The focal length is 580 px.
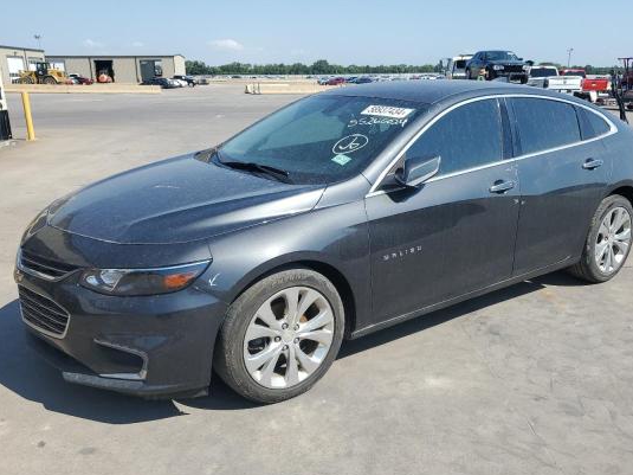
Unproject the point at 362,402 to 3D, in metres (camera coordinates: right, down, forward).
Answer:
(0.25, 0.90, 3.17)

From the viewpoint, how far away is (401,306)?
138 inches

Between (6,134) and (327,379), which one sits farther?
(6,134)

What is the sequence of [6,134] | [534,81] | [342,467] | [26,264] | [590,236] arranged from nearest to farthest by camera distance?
[342,467] → [26,264] → [590,236] → [6,134] → [534,81]

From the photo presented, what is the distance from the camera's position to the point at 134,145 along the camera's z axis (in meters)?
13.4

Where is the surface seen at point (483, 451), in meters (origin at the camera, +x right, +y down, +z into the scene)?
(0.79, 1.02, 2.74)

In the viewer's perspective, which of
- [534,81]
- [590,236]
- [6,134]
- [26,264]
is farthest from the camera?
[534,81]

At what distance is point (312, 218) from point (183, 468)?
1.36m

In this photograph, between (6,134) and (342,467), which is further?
(6,134)

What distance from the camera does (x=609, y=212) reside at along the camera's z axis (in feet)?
15.0

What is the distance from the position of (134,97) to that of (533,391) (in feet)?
133

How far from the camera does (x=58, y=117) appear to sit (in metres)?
21.6

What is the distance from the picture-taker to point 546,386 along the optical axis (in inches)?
130

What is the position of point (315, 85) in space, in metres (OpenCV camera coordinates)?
(-0.09, -14.42, 55.83)

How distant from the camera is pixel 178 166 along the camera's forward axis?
4.05 m

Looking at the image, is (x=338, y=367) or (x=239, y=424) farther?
(x=338, y=367)

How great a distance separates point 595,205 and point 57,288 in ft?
12.4

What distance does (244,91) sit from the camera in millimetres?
53085

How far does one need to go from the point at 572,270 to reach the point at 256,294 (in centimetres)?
305

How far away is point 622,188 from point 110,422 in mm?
4126

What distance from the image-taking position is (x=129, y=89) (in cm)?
5237

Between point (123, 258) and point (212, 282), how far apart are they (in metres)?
0.44

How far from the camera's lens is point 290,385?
317cm
